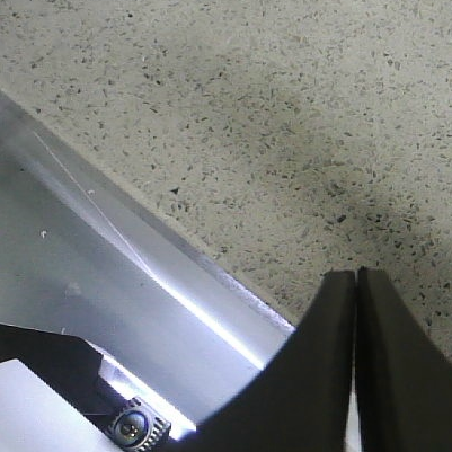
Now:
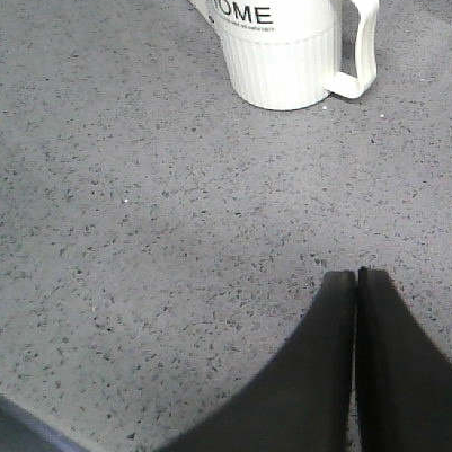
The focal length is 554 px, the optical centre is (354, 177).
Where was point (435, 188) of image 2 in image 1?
out of view
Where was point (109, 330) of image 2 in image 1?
[159, 83]
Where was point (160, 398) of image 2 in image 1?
[207, 161]
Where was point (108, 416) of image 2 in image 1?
[152, 167]
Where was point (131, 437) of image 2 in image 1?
[174, 192]
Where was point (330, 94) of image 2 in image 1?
out of view
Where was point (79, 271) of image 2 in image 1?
[130, 14]
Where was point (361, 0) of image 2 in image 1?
out of view
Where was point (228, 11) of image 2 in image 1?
out of view
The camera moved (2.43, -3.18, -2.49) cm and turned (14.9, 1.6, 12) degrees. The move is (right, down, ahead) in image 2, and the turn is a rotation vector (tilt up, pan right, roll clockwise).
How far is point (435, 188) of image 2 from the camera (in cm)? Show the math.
In image 1: out of view, so can't triangulate
Depth by eye ≈ 32.4 cm
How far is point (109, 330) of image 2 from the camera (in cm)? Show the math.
In image 1: (159, 83)
Lens distortion: small
With the camera's turn undone = (159, 83) rotated by (-14.9, -1.6, -12) degrees = (141, 272)
Shift in y = 272 − 330 = -58 px
Pixels from centre = 272 − 177 = 95 px
Depth = (focal length × move down − pixels from centre × move ahead) / shift = (554 × (-3.18) − 95 × (-2.49)) / (-58) = (-1761.72 − (-236.55)) / (-58) = -1525.17 / (-58) = 26.3 cm
